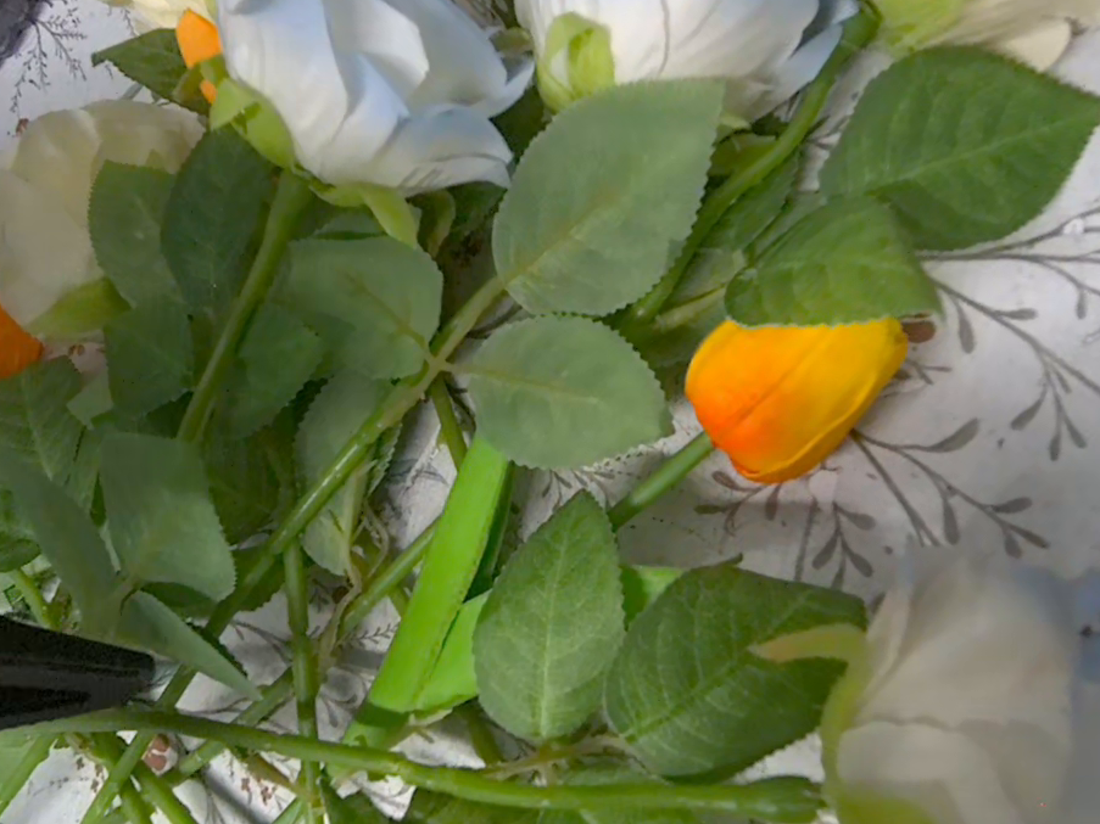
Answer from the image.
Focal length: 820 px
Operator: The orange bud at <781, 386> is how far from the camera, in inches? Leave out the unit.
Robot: 6.4
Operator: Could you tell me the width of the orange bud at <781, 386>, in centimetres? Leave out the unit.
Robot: 3.7
